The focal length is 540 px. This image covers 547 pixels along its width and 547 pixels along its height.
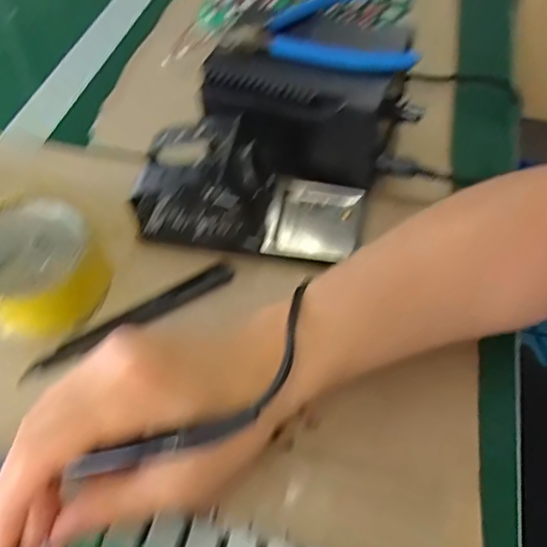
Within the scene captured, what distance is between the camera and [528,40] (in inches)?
32.10

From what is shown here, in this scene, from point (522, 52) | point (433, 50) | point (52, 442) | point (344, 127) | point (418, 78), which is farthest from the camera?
point (522, 52)

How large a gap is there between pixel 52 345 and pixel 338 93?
25.5 cm

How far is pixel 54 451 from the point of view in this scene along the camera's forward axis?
21.9 centimetres

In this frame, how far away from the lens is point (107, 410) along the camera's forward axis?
0.726 feet

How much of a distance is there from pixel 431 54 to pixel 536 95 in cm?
27.0

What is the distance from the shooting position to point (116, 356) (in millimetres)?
239

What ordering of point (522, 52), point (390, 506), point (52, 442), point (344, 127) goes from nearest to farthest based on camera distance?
point (52, 442)
point (390, 506)
point (344, 127)
point (522, 52)

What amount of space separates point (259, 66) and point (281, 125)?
0.045m

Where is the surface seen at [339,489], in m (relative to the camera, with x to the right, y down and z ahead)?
(0.037, 0.121, 0.302)

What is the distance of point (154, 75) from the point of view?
1.675ft

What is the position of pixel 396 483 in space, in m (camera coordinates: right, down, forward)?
(0.070, 0.120, 0.306)

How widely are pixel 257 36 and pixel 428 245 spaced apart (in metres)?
0.211

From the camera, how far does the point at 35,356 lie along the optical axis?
33.7 centimetres

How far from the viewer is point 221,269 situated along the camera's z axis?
0.376m

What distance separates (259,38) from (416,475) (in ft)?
1.043

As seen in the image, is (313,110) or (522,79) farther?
(522,79)

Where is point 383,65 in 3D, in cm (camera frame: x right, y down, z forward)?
(7.8, -14.7, 38.0)

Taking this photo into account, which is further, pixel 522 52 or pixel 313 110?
pixel 522 52

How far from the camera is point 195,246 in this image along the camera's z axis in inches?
15.47

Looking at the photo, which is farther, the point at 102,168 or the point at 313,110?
the point at 102,168

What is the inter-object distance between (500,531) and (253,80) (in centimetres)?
32.6

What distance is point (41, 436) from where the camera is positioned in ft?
0.723
